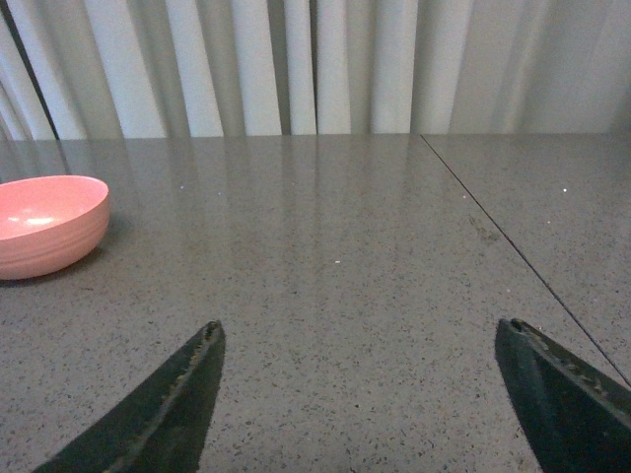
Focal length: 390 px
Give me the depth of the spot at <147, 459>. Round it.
About 6 cm.

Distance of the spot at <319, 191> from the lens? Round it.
About 50 cm.

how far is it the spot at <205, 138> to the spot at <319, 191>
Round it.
About 32 cm.

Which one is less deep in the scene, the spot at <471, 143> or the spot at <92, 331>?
The spot at <92, 331>.

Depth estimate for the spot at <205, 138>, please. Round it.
About 71 cm.

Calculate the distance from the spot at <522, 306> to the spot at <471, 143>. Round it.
About 45 cm.

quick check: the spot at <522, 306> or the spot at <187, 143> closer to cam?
The spot at <522, 306>.

